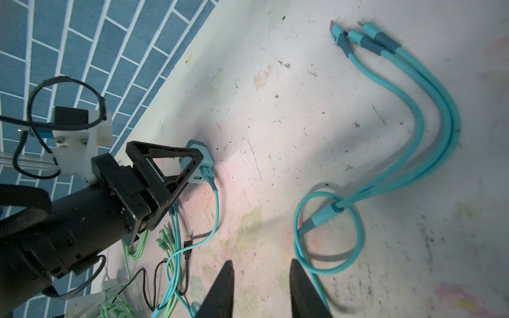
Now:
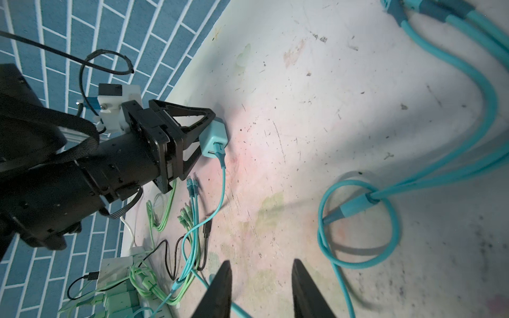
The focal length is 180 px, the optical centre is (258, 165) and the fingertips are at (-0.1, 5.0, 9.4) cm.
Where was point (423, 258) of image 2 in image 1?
[383, 257]
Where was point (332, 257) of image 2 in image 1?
[309, 266]
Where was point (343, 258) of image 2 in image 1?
[318, 266]
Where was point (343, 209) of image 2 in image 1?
[314, 220]
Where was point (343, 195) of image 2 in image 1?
[313, 206]
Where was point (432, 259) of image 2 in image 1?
[391, 258]
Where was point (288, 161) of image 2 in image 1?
[263, 177]
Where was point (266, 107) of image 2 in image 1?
[240, 126]
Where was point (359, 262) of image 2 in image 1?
[332, 268]
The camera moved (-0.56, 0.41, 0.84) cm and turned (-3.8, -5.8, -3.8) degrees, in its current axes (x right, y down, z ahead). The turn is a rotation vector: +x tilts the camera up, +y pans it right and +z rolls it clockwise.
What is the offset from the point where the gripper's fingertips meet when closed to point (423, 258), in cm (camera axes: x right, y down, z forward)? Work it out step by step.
In image 1: (383, 257)
Lens distortion: small
Without the rotation = (383, 257) rotated by (3.8, 5.8, 3.8) degrees = (401, 258)
Shift in x = 401 − 423 = -22 px
Pixels from centre = 401 − 258 = 143 px
Depth = (focal length × move right − pixels from centre × move ahead) ÷ shift = (180 × (-0.56) − 143 × 0.84) ÷ (-22) = (-100.8 − 120.12) ÷ (-22) = -220.92 ÷ (-22) = 10.0 cm
Right of the camera ≈ 9.2 cm
Down from the camera ≈ 4.8 cm
Offset = (right, down, depth) − fingertips = (9.2, 4.8, 10.0) − (-0.1, 5.0, 9.4) = (9.3, -0.2, 0.6) cm
Is that point where the fingertips would close? no
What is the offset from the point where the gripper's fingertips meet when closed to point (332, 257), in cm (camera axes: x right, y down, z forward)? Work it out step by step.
In image 1: (309, 266)
Lens distortion: small
Without the rotation = (309, 266) rotated by (3.8, 5.8, 3.8) degrees = (321, 257)
Shift in x = 321 − 332 = -11 px
Pixels from centre = 321 − 258 = 63 px
Depth = (focal length × move right − pixels from centre × move ahead) ÷ shift = (180 × (-0.56) − 63 × 0.84) ÷ (-11) = (-100.8 − 52.92) ÷ (-11) = -153.72 ÷ (-11) = 14.0 cm
Right of the camera ≈ 5.7 cm
Down from the camera ≈ 6.7 cm
Offset = (right, down, depth) − fingertips = (5.7, 6.7, 14.0) − (-0.1, 5.0, 9.4) = (5.8, 1.7, 4.6) cm
Is that point where the fingertips would close? no
